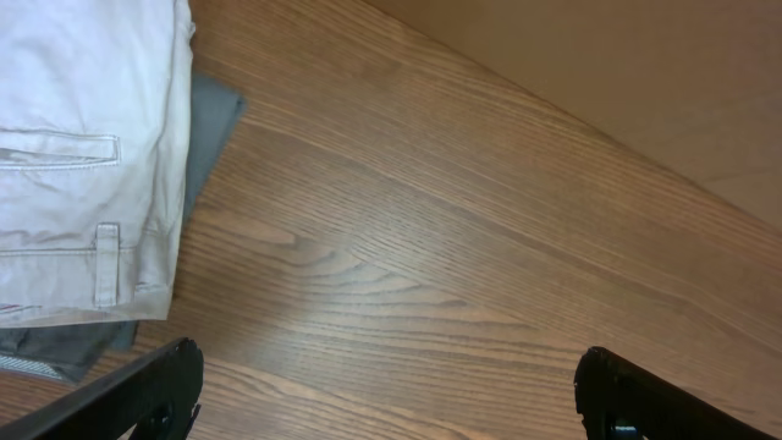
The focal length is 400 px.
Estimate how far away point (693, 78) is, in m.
0.354
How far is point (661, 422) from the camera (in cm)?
6.7
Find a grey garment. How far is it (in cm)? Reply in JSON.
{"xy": [55, 353], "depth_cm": 27.8}
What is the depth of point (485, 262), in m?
0.426
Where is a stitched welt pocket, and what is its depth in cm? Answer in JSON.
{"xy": [33, 150], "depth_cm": 25.8}
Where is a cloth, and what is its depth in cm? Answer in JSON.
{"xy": [95, 56], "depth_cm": 27.1}
